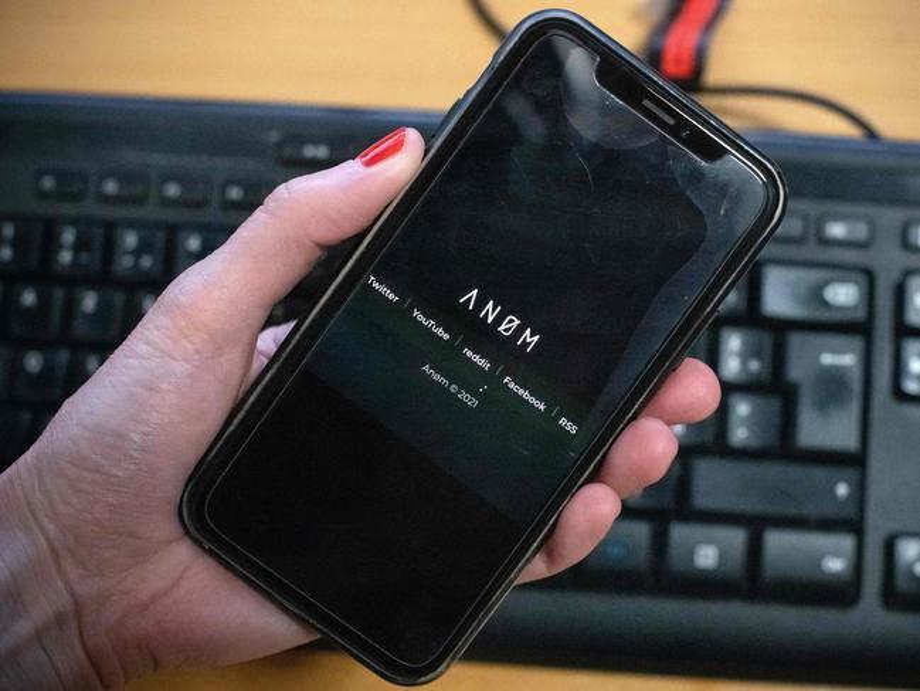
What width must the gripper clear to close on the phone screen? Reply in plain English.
Best guess: 6.6cm.

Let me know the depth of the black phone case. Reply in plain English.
It's 39.8cm away.

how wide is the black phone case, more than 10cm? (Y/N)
N

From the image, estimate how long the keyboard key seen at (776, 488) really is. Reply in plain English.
4.2cm.

